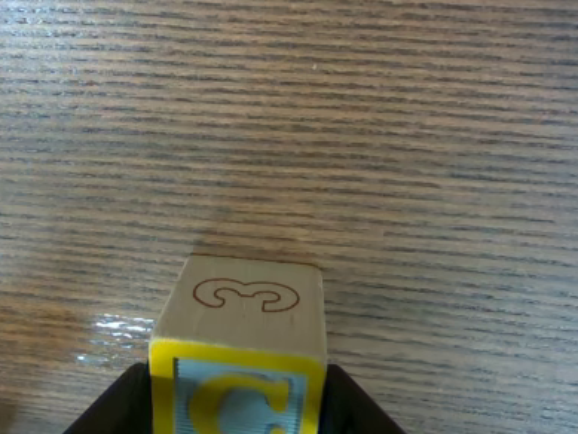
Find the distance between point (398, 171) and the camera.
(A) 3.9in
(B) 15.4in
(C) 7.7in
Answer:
A
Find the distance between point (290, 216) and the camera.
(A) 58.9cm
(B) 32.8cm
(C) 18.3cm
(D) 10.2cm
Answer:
D
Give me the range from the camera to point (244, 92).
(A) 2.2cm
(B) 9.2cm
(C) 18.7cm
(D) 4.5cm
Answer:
B
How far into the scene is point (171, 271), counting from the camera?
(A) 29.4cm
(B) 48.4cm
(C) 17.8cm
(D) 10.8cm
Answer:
D
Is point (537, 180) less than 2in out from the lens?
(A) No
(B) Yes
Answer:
A
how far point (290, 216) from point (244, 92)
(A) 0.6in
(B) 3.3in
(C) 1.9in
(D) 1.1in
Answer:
D
